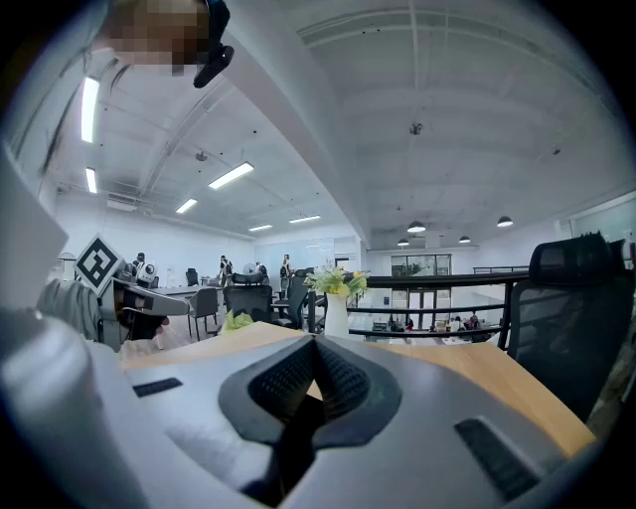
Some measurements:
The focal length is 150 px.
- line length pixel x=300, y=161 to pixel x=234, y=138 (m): 1.51
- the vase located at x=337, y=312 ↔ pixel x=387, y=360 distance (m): 0.45
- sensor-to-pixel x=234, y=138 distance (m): 2.20
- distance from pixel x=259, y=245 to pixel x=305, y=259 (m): 2.32
